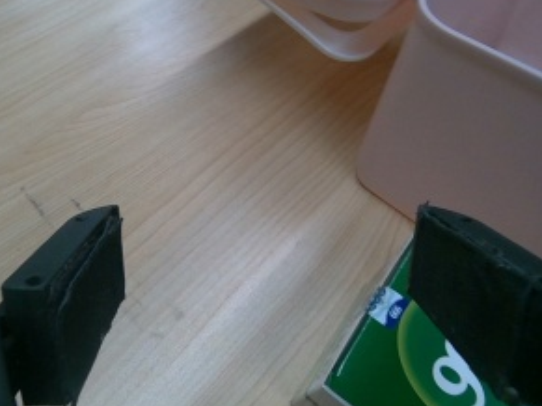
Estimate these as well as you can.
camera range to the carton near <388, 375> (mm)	150
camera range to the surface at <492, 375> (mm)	79
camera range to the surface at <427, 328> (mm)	162
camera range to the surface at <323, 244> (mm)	262
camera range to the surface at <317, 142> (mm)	306
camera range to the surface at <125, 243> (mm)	245
